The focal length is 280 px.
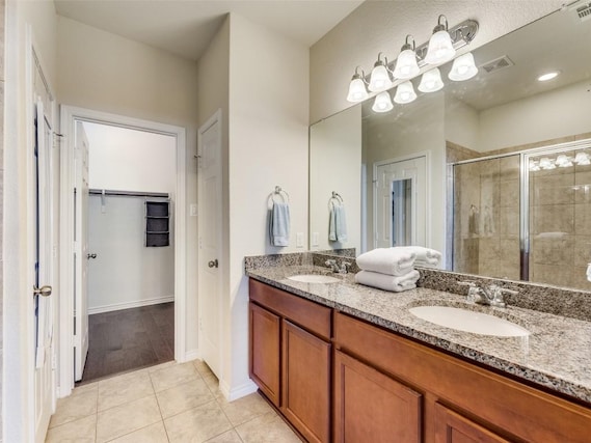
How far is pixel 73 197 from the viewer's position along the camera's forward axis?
2.12m

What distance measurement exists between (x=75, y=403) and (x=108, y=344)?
0.90 metres

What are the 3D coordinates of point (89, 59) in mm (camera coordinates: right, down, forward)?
(-1517, -1203, 2195)

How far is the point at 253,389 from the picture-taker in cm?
206

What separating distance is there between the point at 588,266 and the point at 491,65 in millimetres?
964

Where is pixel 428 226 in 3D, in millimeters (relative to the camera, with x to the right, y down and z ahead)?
(757, 29, 1577)

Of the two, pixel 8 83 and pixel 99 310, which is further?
pixel 99 310

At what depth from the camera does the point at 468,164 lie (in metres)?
1.40

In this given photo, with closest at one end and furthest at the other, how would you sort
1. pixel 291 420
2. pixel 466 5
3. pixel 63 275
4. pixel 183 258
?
pixel 466 5 → pixel 291 420 → pixel 63 275 → pixel 183 258

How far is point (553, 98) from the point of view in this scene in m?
1.13

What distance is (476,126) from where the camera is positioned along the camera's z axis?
1377 mm

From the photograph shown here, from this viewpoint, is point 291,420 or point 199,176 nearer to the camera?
point 291,420

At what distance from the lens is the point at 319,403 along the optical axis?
53.7 inches

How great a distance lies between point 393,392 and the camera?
1.00m

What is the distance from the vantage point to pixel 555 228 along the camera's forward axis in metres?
1.10

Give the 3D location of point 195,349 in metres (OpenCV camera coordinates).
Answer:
(-0.87, 1.13, 2.57)

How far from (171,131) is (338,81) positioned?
56.9 inches

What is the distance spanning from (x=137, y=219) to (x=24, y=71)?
3105 millimetres

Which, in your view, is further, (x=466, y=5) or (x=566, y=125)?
(x=466, y=5)

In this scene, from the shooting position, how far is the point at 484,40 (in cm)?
129

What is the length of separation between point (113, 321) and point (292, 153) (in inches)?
116

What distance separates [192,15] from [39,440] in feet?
8.64

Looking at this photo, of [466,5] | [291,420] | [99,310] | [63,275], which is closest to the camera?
[466,5]
